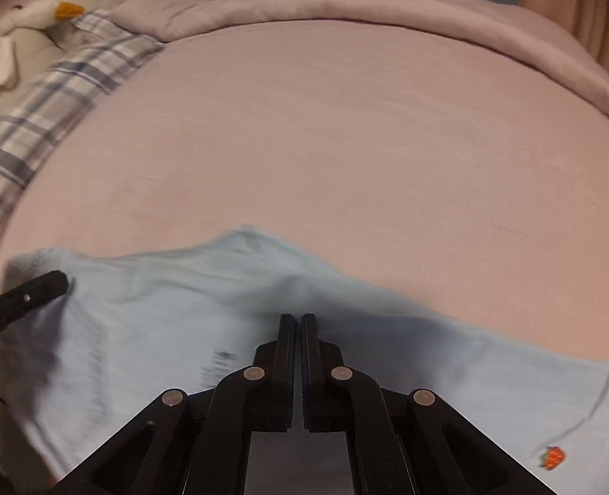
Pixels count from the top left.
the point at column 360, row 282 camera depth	117 mm
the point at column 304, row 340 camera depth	95 mm
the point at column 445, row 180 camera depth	132 mm
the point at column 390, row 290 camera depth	114 mm
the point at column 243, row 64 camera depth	205 mm
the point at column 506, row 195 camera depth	123 mm
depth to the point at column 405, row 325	109 mm
